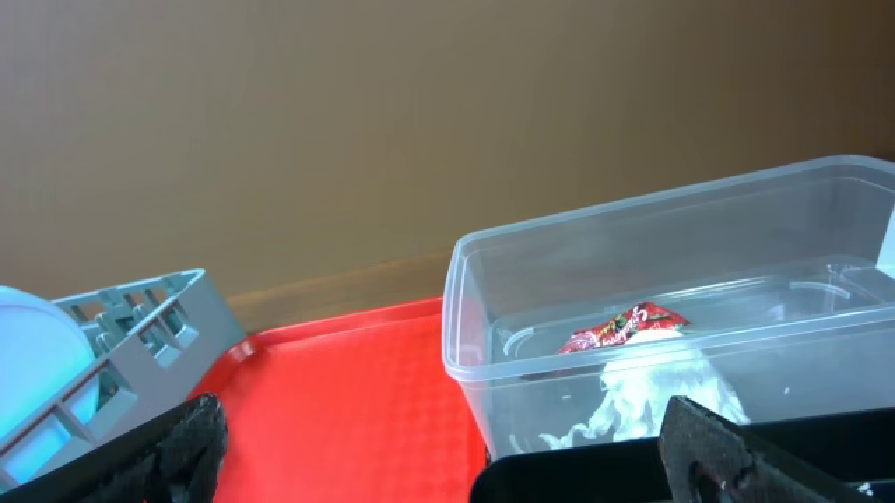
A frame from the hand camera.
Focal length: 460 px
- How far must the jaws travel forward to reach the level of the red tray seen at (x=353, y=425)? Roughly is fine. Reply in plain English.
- About 20 centimetres along the axis.
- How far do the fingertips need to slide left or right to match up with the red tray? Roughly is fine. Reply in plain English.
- About 7 centimetres to the left.
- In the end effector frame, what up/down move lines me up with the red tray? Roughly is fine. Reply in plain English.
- Looks like 21 centimetres down.
